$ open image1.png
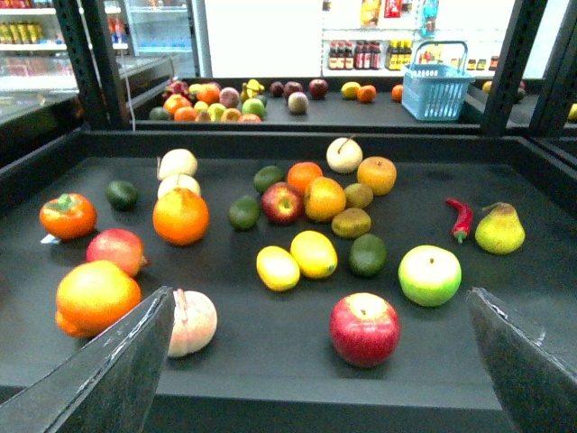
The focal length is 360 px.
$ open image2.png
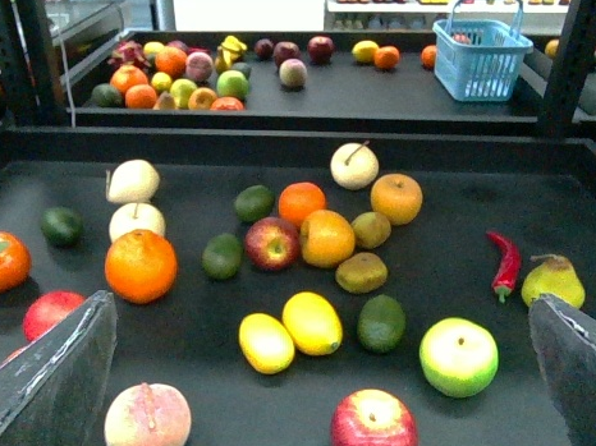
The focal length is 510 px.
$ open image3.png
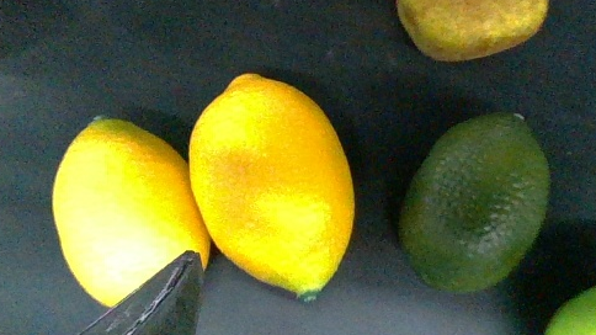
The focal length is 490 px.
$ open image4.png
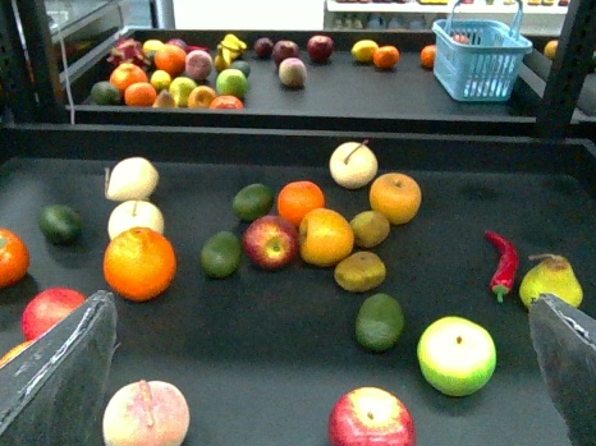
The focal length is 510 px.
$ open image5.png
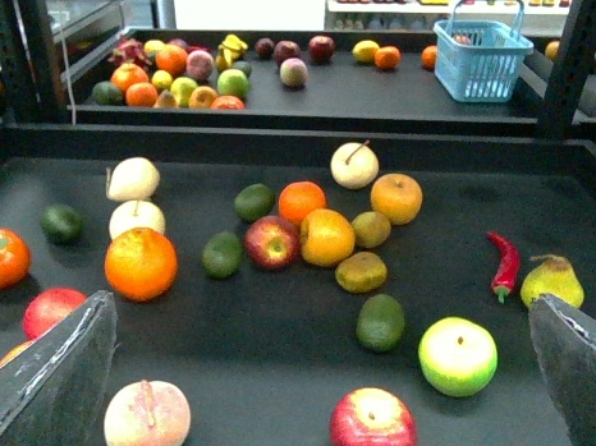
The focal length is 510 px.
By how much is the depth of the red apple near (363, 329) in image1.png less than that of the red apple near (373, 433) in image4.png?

6.6 centimeters

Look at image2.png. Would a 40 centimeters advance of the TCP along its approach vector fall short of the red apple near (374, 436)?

no

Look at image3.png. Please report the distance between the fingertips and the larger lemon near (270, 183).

9.9 centimeters

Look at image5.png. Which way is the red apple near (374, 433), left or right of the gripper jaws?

right

